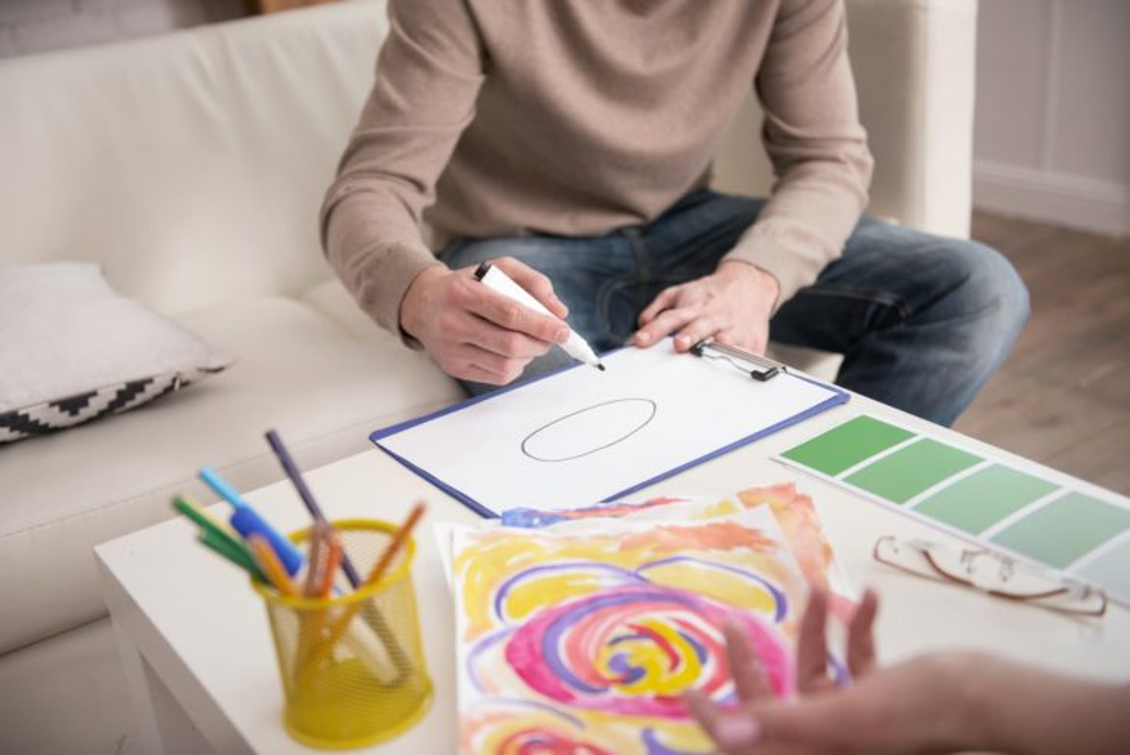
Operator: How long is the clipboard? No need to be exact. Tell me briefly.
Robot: Probably 1 ft.
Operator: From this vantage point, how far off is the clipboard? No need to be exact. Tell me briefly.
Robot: Roughly 5 ft from the viewpoint.
